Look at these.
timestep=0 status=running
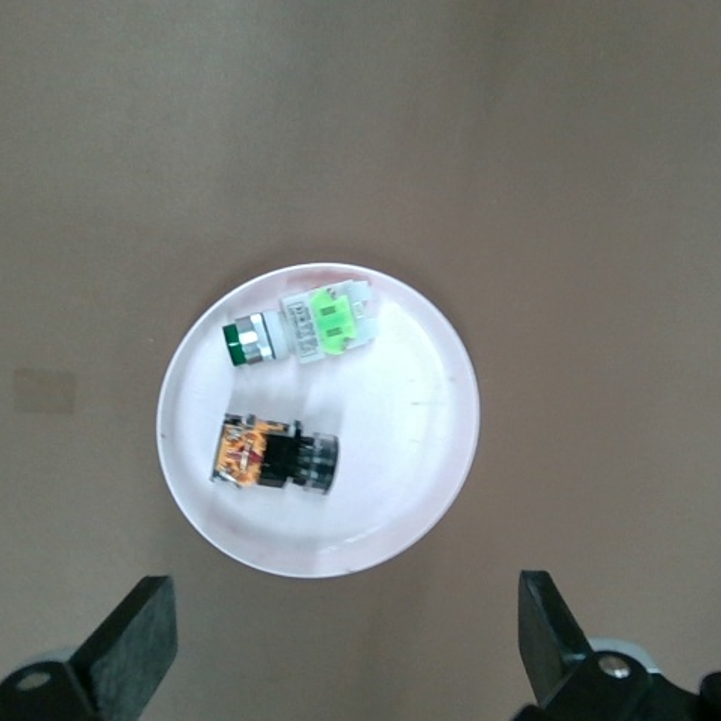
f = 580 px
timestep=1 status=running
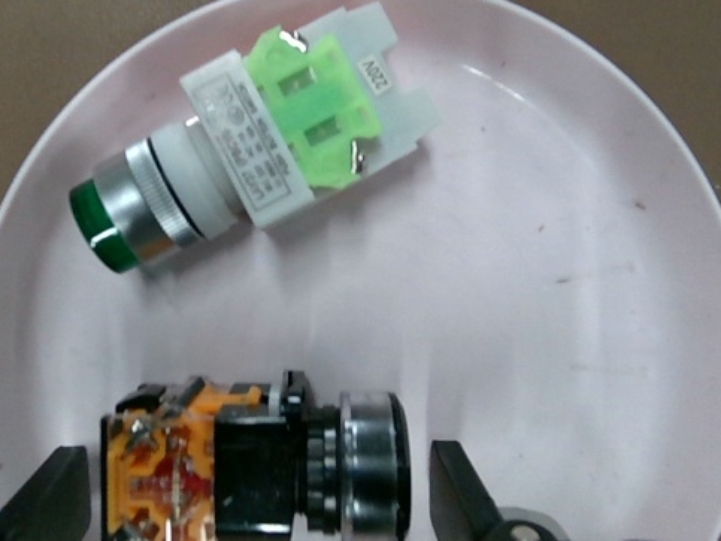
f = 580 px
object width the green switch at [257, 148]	3.7 cm.
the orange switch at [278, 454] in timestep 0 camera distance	31.6 cm.
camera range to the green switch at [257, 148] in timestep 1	12.3 cm.
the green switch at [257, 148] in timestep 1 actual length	7.7 cm.
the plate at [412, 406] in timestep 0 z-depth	36.0 cm.
